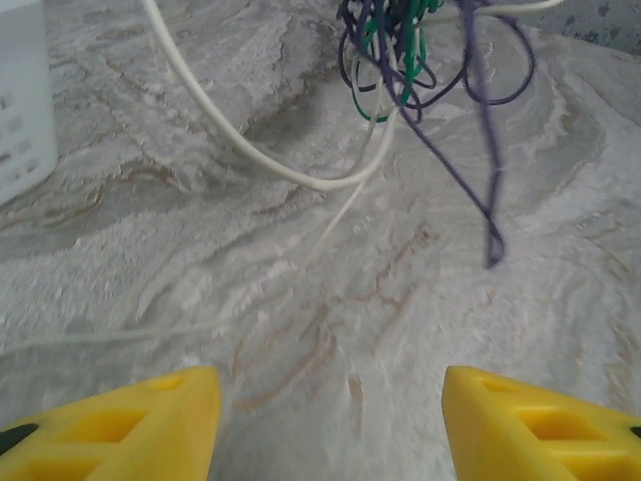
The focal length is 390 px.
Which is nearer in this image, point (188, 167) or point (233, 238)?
point (233, 238)

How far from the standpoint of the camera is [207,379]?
0.087 metres

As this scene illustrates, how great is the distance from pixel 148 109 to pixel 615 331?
0.310 m

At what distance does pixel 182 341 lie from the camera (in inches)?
6.72

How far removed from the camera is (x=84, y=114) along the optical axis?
25.7cm

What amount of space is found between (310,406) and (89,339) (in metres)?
0.098

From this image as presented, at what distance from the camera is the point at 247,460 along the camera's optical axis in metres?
0.145

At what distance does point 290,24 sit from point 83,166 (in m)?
0.243

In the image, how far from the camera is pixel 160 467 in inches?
2.54

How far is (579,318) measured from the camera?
201 millimetres

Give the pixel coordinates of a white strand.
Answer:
(262, 160)

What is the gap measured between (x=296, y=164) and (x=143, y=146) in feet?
0.316

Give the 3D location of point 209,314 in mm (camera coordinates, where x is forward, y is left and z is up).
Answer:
(180, 53, -33)

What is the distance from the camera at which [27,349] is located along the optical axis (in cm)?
16.1

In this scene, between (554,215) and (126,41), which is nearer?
(554,215)

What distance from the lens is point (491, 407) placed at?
0.070 meters

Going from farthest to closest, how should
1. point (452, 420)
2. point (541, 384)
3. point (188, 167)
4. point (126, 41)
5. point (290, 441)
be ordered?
point (126, 41)
point (188, 167)
point (541, 384)
point (290, 441)
point (452, 420)

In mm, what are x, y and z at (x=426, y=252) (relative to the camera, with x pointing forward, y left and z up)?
(217, -56, -6)
